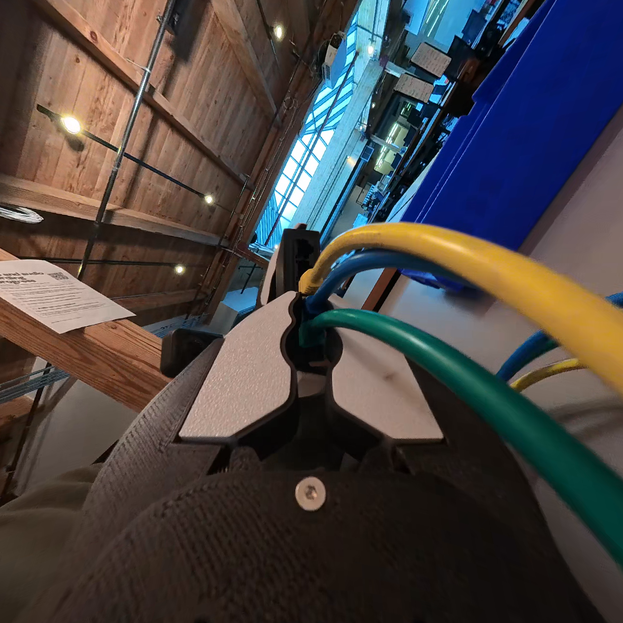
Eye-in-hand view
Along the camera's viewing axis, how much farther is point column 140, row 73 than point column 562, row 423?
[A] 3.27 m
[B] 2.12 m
B
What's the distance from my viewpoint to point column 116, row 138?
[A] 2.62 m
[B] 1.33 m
A
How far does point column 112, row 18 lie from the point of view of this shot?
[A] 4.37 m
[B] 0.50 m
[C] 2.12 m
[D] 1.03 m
C
